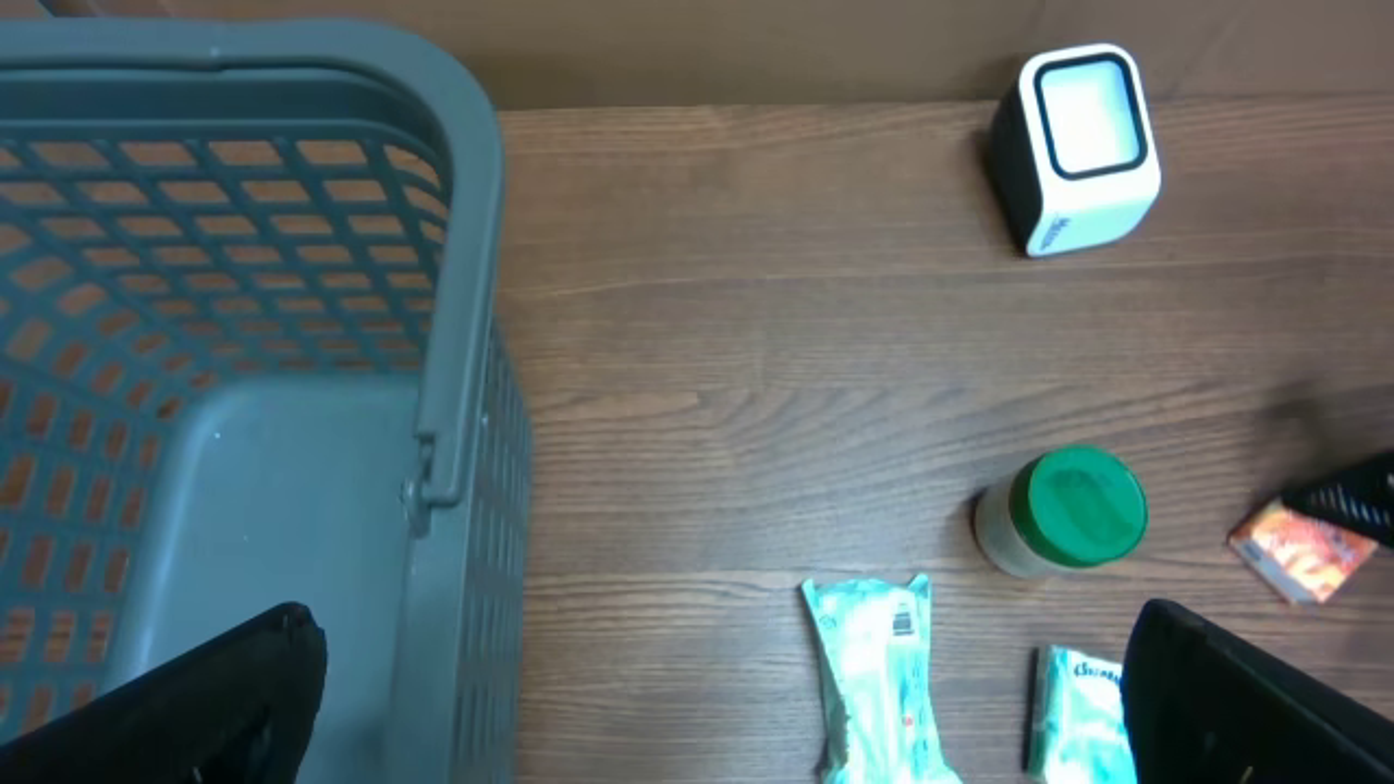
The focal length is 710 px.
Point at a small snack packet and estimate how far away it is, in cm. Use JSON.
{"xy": [867, 610], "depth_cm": 42.6}
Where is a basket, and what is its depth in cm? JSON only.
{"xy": [268, 434], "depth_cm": 47.8}
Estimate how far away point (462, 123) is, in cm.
23.6
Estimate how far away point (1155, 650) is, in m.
0.085
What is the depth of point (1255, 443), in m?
0.486
